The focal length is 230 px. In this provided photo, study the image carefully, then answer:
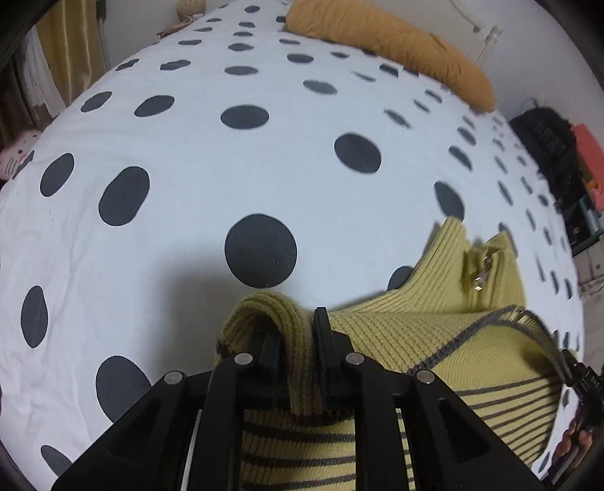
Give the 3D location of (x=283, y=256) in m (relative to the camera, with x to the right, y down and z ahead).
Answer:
(-0.012, 0.002, 0.185)

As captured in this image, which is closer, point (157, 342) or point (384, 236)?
point (157, 342)

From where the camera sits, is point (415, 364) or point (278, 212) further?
point (278, 212)

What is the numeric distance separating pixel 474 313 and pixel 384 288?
0.120 metres

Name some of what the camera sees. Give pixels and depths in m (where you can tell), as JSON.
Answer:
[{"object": "zip collar", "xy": [487, 264], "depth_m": 0.188}, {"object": "yellow-green ribbed sweater", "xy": [434, 340], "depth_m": 0.132}, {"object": "ochre pillow", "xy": [396, 42]}]

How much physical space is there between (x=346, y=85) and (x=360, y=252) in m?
0.338

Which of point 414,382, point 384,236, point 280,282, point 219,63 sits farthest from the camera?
point 219,63

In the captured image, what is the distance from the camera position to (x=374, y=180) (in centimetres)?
24.0

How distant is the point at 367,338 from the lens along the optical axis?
0.433ft

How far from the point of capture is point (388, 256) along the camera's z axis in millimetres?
205

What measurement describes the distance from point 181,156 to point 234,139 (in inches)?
2.41

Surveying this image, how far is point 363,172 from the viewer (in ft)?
0.794

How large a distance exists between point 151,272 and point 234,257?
70 millimetres

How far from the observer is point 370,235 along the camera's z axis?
0.210m

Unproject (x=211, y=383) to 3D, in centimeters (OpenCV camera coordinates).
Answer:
(-2.8, 4.2, 6.3)

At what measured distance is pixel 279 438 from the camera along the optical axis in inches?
4.12

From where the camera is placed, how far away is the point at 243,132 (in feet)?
0.763

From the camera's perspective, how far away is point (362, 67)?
1.354 ft
